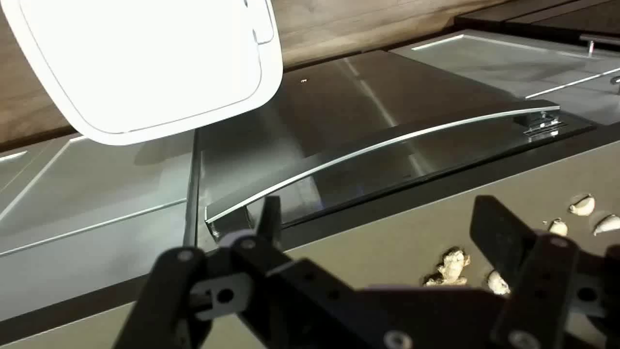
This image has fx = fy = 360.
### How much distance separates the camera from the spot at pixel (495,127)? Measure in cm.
About 57.0 cm

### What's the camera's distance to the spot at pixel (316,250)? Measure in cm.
About 41.8 cm

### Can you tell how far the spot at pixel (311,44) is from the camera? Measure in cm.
About 116.8 cm

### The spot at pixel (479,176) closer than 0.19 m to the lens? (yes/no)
No

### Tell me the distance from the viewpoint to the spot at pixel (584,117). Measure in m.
About 0.568 m

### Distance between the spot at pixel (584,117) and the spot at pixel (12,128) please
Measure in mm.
About 1422 mm

